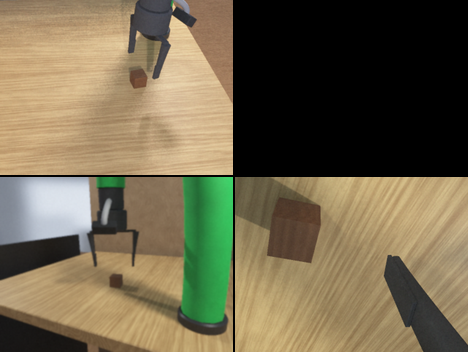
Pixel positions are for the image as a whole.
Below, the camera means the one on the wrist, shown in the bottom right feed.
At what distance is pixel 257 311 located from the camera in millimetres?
247

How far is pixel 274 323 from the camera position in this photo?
262mm

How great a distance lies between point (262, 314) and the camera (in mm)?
251

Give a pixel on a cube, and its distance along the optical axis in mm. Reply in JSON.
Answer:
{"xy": [294, 230], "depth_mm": 153}

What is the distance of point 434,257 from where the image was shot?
0.228 m

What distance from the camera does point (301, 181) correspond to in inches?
6.50

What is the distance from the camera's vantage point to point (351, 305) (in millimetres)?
257

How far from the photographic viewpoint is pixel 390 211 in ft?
0.628

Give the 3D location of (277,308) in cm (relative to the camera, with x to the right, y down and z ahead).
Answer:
(-8.1, 4.8, 24.7)

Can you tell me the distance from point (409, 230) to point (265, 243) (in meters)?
0.127

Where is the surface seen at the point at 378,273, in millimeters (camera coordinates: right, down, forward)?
(26, 9, 233)

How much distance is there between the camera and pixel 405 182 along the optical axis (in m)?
0.177
